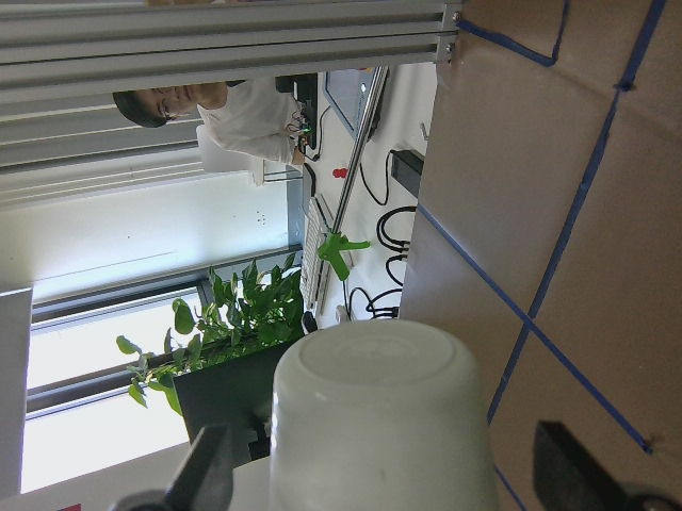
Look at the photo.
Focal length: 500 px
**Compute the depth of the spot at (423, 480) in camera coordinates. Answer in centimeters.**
13 centimeters

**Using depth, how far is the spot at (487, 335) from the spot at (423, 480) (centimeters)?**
50 centimeters

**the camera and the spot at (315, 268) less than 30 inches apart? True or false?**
false

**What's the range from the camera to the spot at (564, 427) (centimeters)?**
14 centimeters

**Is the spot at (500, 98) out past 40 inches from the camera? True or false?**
false

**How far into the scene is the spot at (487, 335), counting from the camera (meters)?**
0.60 meters

